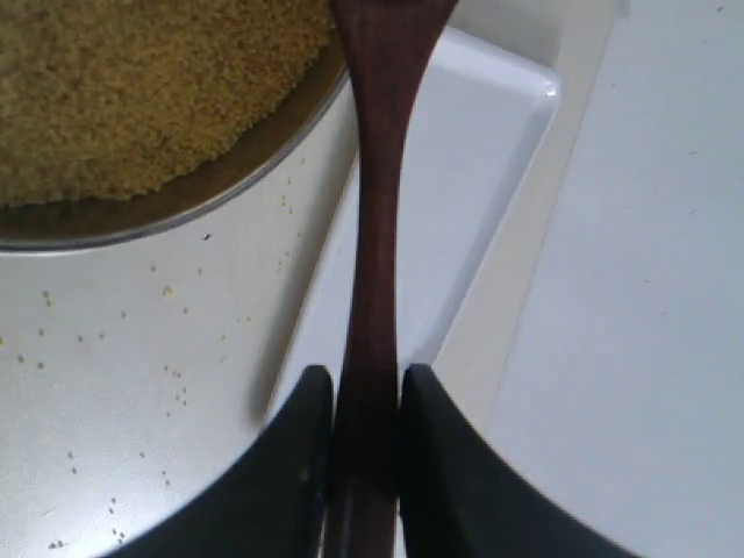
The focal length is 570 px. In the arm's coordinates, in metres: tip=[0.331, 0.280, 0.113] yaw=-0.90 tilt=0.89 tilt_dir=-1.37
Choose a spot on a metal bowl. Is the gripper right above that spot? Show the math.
Metal bowl: at (88, 223)
Spot straight below the gripper: (78, 179)
Offset right in the image ≈ -0.020 m
Offset up in the image ≈ 0.026 m (measured parallel to the ground, though from here the point appears below the landing spot)
Image right, in the arm's axes = (cos(yaw), sin(yaw)) = (cos(-0.90), sin(-0.90)) = (0.622, -0.783)
Image up, in the arm's axes = (-sin(yaw), cos(yaw)) = (0.783, 0.622)
Move = offset right × image right + offset up × image up = -0.020 × (0.622, -0.783) + 0.026 × (0.783, 0.622) = (0.008, 0.032) m
New position = tip + move = (0.331, 0.280) + (0.008, 0.032) = (0.339, 0.312) m
Distance to move = √(0.008² + 0.032²) = 0.033 m
Lined up (within 0.02 m)? 0.033 ≥ 0.02, so no
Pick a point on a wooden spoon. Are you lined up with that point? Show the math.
Wooden spoon: at (388, 35)
Spot straight below the gripper: (78, 179)
Offset right in the image ≈ 0.029 m
Offset up in the image ≈ 0.064 m
Image right, in the arm's axes = (cos(yaw), sin(yaw)) = (cos(-0.90), sin(-0.90)) = (0.622, -0.783)
Image up, in the arm's axes = (-sin(yaw), cos(yaw)) = (0.783, 0.622)
Move = offset right × image right + offset up × image up = 0.029 × (0.622, -0.783) + 0.064 × (0.783, 0.622) = (0.068, 0.017) m
New position = tip + move = (0.331, 0.280) + (0.068, 0.017) = (0.399, 0.297) m
Distance to move = √(0.068² + 0.017²) = 0.070 m
Lined up (within 0.02 m)? 0.070 ≥ 0.02, so no
